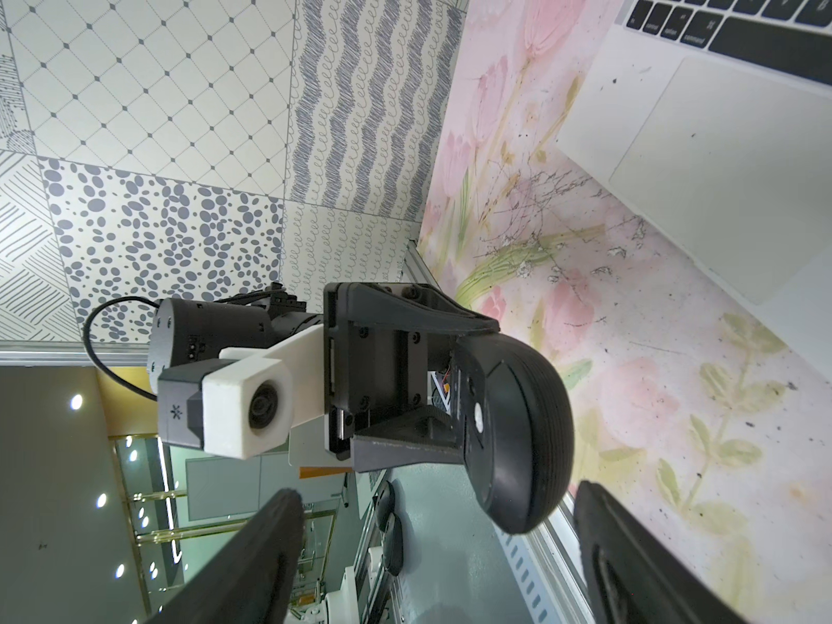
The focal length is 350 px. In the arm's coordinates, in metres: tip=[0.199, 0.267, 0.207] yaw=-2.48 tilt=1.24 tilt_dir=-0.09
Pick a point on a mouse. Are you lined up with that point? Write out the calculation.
Mouse: pixel (523, 420)
Spot straight below the gripper: (517, 493)
Error right in the picture ≈ 0.005 m
Error up in the picture ≈ 0.021 m
Picture right, in the arm's axes = (cos(yaw), sin(yaw)) = (cos(-2.48), sin(-2.48)) = (-0.789, -0.614)
Picture up, in the arm's axes = (-sin(yaw), cos(yaw)) = (0.614, -0.789)
Move = error right × picture right + error up × picture up = 0.005 × (-0.789, -0.614) + 0.021 × (0.614, -0.789) = (0.009, -0.020) m
Target = tip + move = (0.199, 0.267) + (0.009, -0.020) = (0.208, 0.247) m
Distance to move = √(0.009² + (-0.020)²) = 0.022 m
Lined up (within 0.02 m)? 0.022 ≥ 0.02, so no
